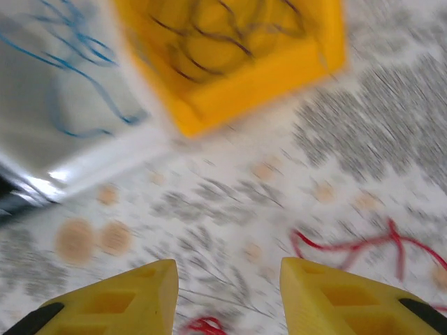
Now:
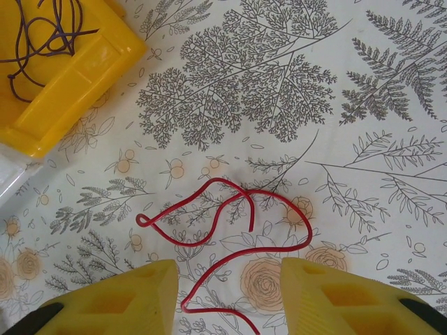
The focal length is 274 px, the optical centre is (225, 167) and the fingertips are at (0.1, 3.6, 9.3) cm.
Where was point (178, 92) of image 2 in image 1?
[347, 118]
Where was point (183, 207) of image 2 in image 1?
[320, 234]
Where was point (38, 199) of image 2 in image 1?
[150, 177]
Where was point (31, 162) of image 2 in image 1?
[176, 138]
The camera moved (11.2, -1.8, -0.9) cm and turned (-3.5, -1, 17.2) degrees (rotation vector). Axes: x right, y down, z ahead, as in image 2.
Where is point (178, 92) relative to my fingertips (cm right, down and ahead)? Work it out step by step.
In image 1: (347, 118)
Lens distortion: small
With the camera's turn undone = (347, 118) rotated by (3.5, 1, -17.2) degrees = (332, 65)
Shift in x = 332 − 178 = 154 px
Pixels from centre = 332 − 225 = 107 px
Depth = (focal length × move right − pixels from centre × move ahead) ÷ shift = (274 × 11.2 − 107 × (-0.9)) ÷ 154 = (3068.8 − (-96.3)) ÷ 154 = 3165.1 ÷ 154 = 20.6 cm
Right of the camera = (x − centre x) × depth ÷ focal length = (178 − 225) × 20.6 ÷ 274 = -3.5 cm
Down from the camera = (y − centre y) × depth ÷ focal length = (92 − 167) × 20.6 ÷ 274 = -5.6 cm
Offset = (right, down, depth) − fingertips = (-3.5, -5.6, 20.6) − (0.1, 3.6, 9.3) = (-3.6, -9.2, 11.3) cm
Is that point where the fingertips would close? no
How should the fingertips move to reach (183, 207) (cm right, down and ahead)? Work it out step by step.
In image 1: (320, 234)
Lens distortion: small
With the camera's turn undone = (320, 234) rotated by (3.5, 1, -17.2) degrees = (337, 186)
Shift in x = 337 − 183 = 154 px
Pixels from centre = 337 − 225 = 112 px
Depth = (focal length × move right − pixels from centre × move ahead) ÷ shift = (274 × 11.2 − 112 × (-0.9)) ÷ 154 = (3068.8 − (-100.8)) ÷ 154 = 3169.6 ÷ 154 = 20.6 cm
Right of the camera = (x − centre x) × depth ÷ focal length = (183 − 225) × 20.6 ÷ 274 = -3.2 cm
Down from the camera = (y − centre y) × depth ÷ focal length = (207 − 167) × 20.6 ÷ 274 = 3.0 cm
Offset = (right, down, depth) − fingertips = (-3.2, 3.0, 20.6) − (0.1, 3.6, 9.3) = (-3.3, -0.6, 11.3) cm
Is that point where the fingertips would close? no
